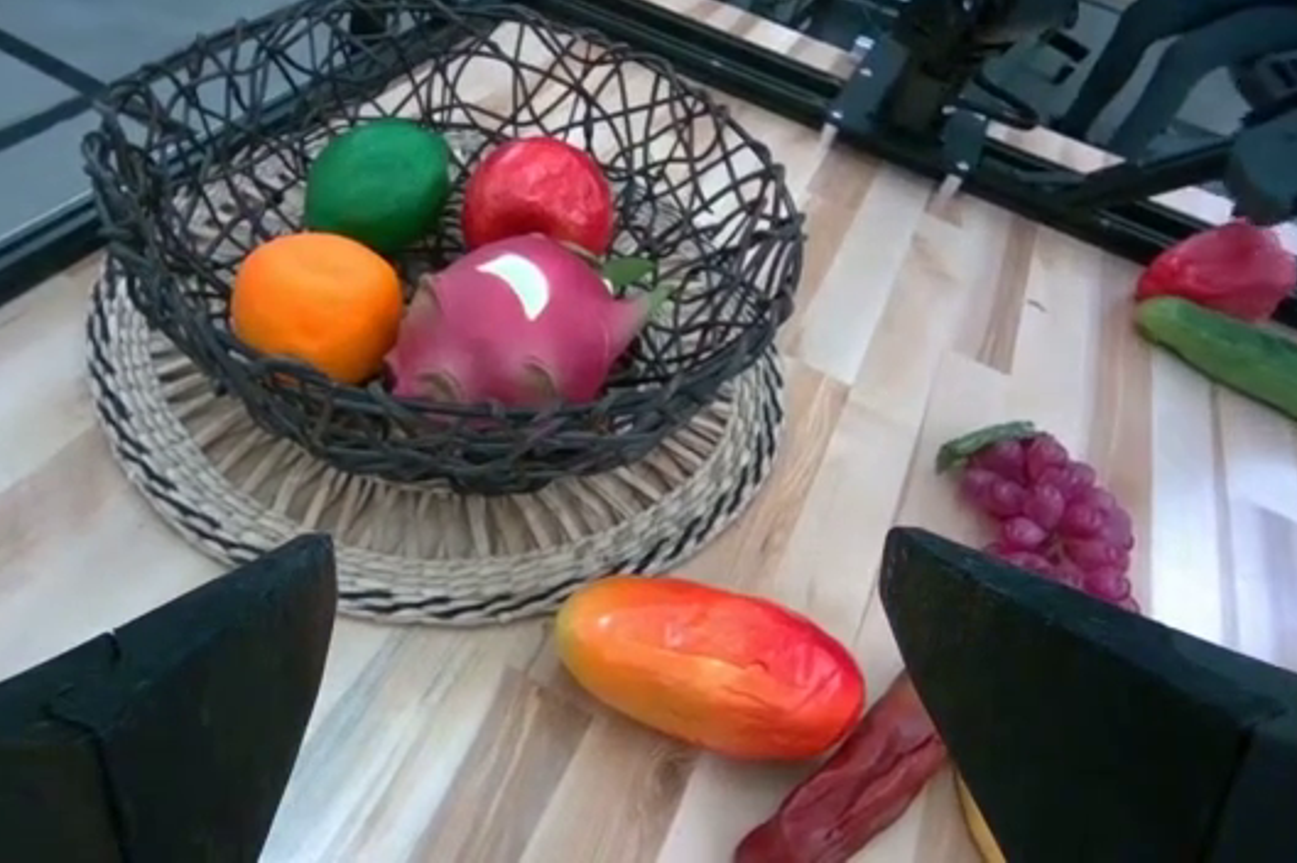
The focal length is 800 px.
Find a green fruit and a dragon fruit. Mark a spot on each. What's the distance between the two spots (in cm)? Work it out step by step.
Green fruit: pixel (378, 172), depth ≈ 42.1 cm
Dragon fruit: pixel (516, 332), depth ≈ 31.2 cm
Difference across the image ≈ 12.4 cm
Depth difference = 42.1 - 31.2 = 10.9 cm
Distance = √(difference across the image² + depth difference²) = √(12.4² + 10.9²) = 16.5 cm
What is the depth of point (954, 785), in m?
0.323
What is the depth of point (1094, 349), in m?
0.534
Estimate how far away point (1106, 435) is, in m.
0.480
